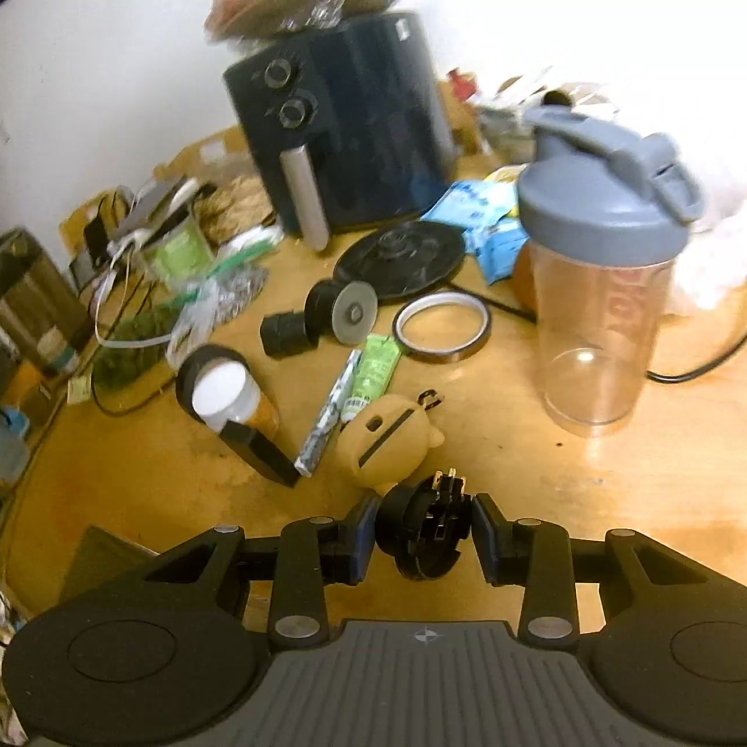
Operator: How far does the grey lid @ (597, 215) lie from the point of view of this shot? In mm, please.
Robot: 150
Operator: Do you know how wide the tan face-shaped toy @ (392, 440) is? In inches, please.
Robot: 2.7
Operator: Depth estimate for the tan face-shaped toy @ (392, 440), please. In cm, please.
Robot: 27.8
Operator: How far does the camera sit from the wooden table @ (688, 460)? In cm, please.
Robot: 25.4
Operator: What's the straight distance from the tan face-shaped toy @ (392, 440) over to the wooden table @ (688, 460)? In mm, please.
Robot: 202
